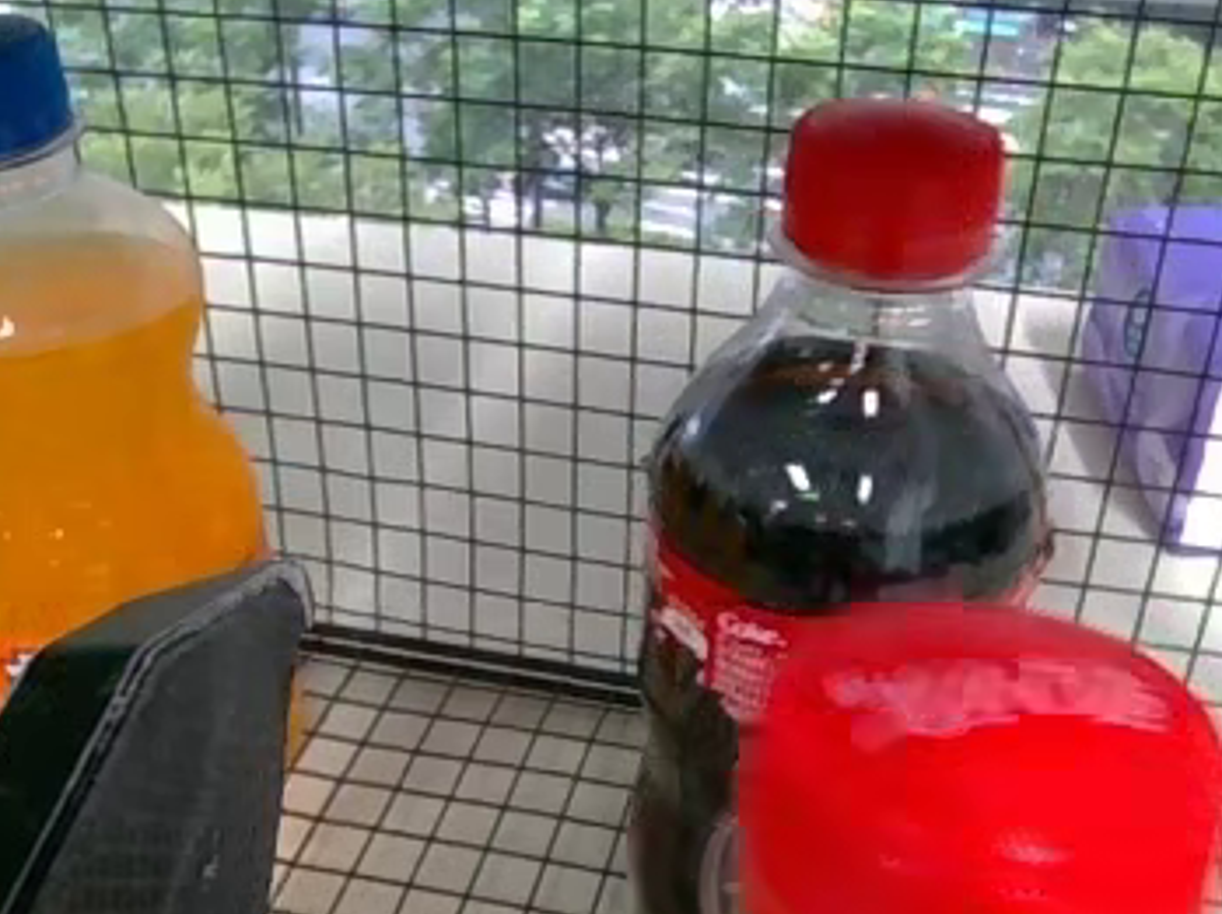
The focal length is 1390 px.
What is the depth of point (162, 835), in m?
0.074
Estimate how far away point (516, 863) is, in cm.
28.8
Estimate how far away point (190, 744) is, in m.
0.078
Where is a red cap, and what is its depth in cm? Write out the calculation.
Pixel: (982, 789)
Endpoints: (739, 775), (1208, 893)
Apparent size = sqrt((1208 - 739)^2 + (893 - 775)^2) = 484 px
Actual size ≈ 2.4 cm
Distance from the camera = focal length * actual size / apparent size = 1390 * 2.4 / 484 = 6.9 cm
